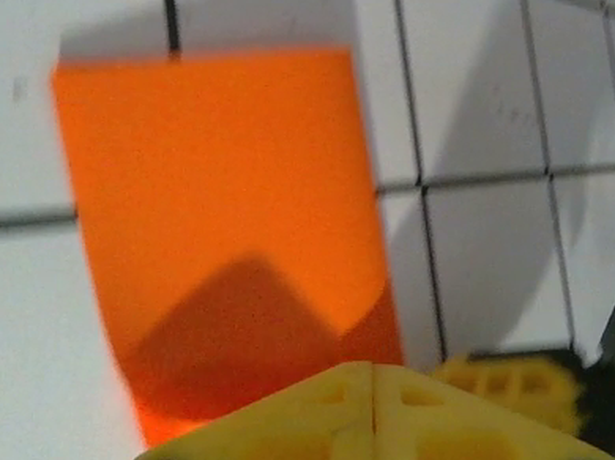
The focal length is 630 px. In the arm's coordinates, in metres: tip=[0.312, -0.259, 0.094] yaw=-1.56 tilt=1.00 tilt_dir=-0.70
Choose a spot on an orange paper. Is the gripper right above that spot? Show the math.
Orange paper: at (221, 167)
Going straight down, the gripper lands at: (116, 364)
Error right in the image ≈ 0.026 m
Error up in the image ≈ 0.054 m
Image right, in the arm's axes = (cos(yaw), sin(yaw)) = (cos(-1.56), sin(-1.56)) = (0.011, -1.000)
Image up, in the arm's axes = (-sin(yaw), cos(yaw)) = (1.000, 0.011)
Move = error right × image right + error up × image up = 0.026 × (0.011, -1.000) + 0.054 × (1.000, 0.011) = (0.054, -0.025) m
Goal = tip + move = (0.312, -0.259) + (0.054, -0.025) = (0.366, -0.284) m
Distance to move = √(0.054² + (-0.025)²) = 0.060 m
Lined up (within 0.02 m)? 0.060 ≥ 0.02, so no
